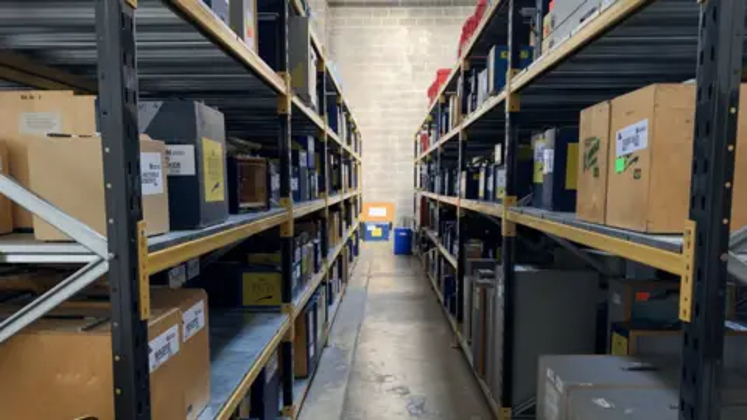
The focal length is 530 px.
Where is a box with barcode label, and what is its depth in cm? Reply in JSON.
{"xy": [651, 157], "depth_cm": 176.2}
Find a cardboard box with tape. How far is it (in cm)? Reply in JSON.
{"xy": [86, 182], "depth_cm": 160.9}
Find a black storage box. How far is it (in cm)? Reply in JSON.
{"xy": [190, 159], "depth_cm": 206.5}
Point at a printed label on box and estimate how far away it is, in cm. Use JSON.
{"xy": [213, 170], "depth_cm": 226.7}
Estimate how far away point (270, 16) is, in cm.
339.5
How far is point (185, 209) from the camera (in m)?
2.065
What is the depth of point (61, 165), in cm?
161.8
